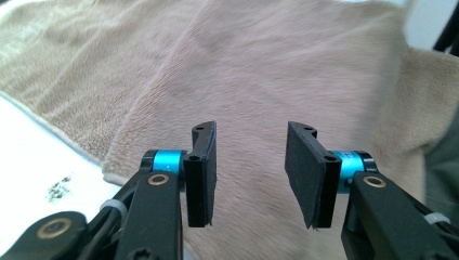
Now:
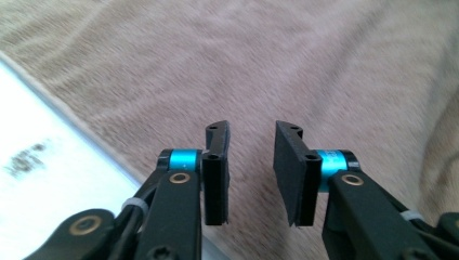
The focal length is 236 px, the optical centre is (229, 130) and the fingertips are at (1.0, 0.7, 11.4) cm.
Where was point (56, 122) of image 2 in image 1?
[71, 154]
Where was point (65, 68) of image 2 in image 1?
[57, 103]
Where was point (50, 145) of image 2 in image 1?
[73, 177]
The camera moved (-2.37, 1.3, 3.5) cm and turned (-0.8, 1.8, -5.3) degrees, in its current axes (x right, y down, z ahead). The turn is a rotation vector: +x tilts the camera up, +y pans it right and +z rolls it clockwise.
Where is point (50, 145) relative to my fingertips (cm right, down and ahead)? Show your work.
Same point in image 1: (73, 177)
Lens distortion: small
Corrected for the turn = (73, 177) rotated by (0.8, -1.8, 5.3) degrees = (59, 159)
Shift in y = 159 − 145 = 14 px
Pixels from centre = 159 − 130 = 29 px
Depth = (focal length × move down − pixels from centre × move ahead) ÷ shift = (236 × 1.3 − 29 × 3.5) ÷ 14 = (306.8 − 101.5) ÷ 14 = 205.3 ÷ 14 = 14.7 cm
Right of the camera = (x − centre x) × depth ÷ focal length = (50 − 229) × 14.7 ÷ 236 = -11.1 cm
Down from the camera = (y − centre y) × depth ÷ focal length = (145 − 130) × 14.7 ÷ 236 = 0.9 cm
From the fingertips = (right, down, depth) − fingertips = (-11.1, 0.9, 14.7) − (1.0, 0.7, 11.4) = (-12.1, 0.2, 3.3) cm
Between the fingers? no
